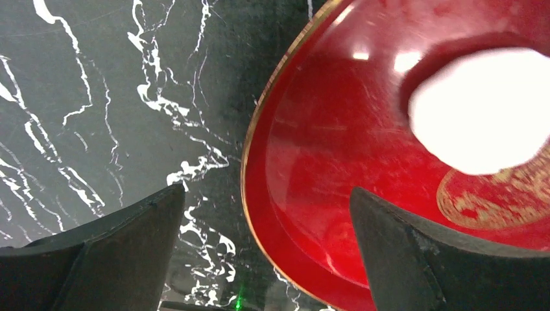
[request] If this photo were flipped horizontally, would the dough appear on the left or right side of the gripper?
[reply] left
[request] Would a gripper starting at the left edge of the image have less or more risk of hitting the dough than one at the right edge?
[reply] less
